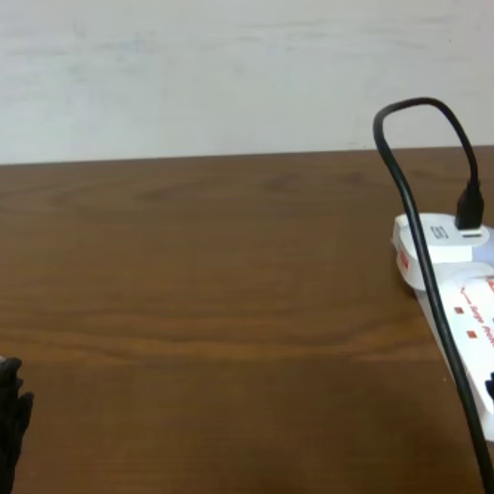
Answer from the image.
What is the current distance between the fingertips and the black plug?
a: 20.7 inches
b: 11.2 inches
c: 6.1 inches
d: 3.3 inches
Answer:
b: 11.2 inches
